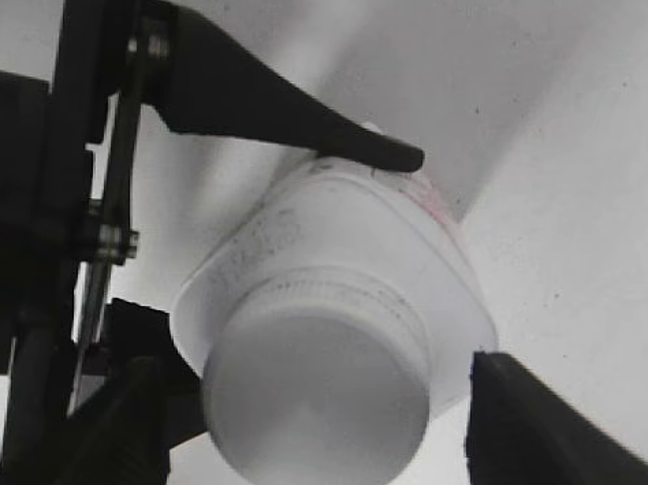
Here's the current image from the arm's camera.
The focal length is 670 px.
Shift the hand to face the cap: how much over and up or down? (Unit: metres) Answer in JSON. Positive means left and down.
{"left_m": 0.001, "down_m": -0.004}
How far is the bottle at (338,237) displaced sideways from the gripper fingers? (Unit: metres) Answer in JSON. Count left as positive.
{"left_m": -0.004}
